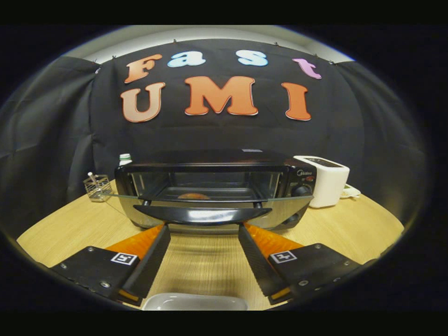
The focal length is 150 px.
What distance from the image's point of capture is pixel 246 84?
28.63 inches

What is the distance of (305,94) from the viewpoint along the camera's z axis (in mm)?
726

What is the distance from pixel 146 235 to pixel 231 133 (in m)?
0.786

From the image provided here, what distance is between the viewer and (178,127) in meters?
0.826

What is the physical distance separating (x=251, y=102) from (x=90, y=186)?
3.035ft

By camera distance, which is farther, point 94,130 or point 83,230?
point 94,130

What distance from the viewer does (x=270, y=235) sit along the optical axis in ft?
0.385

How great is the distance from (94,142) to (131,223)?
3.314ft

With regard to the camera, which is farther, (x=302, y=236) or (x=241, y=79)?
(x=241, y=79)

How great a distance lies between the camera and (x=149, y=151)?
0.886 m

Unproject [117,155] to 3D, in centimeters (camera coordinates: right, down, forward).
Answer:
(-75.8, -11.3, 90.8)

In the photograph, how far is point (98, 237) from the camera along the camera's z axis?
0.819 ft

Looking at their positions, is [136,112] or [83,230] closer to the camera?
[83,230]

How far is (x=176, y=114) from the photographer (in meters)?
0.798

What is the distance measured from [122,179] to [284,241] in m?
0.285

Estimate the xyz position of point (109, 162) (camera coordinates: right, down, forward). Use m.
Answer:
(-0.868, -0.063, 0.931)

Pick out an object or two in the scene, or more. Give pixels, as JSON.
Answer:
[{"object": "toaster oven", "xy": [214, 186]}]

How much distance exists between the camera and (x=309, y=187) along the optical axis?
261 millimetres
